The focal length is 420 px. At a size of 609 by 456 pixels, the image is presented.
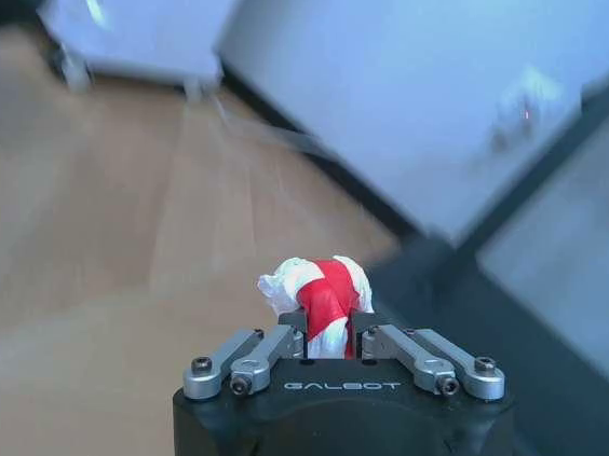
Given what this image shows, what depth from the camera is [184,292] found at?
49.3 centimetres

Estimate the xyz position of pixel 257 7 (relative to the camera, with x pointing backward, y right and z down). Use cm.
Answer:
(-104.4, -11.8, -55.3)

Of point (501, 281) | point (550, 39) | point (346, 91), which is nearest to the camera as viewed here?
point (550, 39)

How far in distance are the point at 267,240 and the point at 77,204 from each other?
0.904 feet

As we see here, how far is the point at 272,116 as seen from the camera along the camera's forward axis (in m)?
1.062

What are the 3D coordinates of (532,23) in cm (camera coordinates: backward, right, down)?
(-76.5, 42.1, -37.9)

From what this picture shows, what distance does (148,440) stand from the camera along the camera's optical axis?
347 mm

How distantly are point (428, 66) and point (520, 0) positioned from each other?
0.642 feet

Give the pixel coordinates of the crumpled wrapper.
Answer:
[319,292]

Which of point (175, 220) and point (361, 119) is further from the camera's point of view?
point (361, 119)

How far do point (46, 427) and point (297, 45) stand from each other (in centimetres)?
92.6

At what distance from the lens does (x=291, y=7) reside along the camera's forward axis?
99.9 cm

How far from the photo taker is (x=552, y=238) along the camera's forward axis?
0.809 metres

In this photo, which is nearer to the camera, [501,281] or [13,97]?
[13,97]

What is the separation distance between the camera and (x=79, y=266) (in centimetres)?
44.0

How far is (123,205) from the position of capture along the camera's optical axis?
1.804 ft

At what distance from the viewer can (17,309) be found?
1.214ft

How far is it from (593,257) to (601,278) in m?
0.043
